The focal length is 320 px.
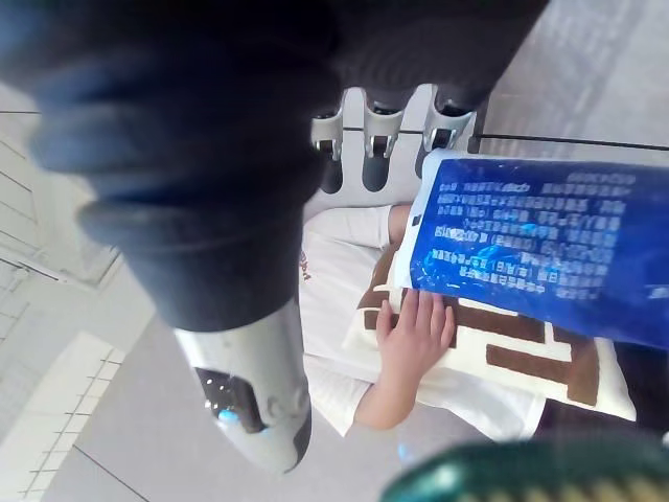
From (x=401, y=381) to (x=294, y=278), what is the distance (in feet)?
1.539

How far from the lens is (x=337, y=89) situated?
0.204 ft

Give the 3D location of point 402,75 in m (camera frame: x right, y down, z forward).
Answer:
(0.017, -0.041, 0.070)

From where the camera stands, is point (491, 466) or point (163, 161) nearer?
point (163, 161)

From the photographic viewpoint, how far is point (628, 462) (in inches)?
3.19

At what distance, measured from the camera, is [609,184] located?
10.8cm

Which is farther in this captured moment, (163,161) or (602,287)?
(602,287)

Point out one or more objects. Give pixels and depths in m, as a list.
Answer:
- tube (545, 249): 0.113 m

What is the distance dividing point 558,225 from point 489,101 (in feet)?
1.157

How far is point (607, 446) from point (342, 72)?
4.61 inches

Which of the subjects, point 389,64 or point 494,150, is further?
point 494,150

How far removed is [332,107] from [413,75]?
0.071 feet

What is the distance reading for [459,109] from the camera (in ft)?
0.395

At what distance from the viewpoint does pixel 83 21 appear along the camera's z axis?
0.037 metres

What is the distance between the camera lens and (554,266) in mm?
111

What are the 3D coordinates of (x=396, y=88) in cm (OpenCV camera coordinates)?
(1.7, -4.2, 7.6)

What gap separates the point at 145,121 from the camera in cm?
4.5

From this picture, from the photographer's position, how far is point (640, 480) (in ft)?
0.264
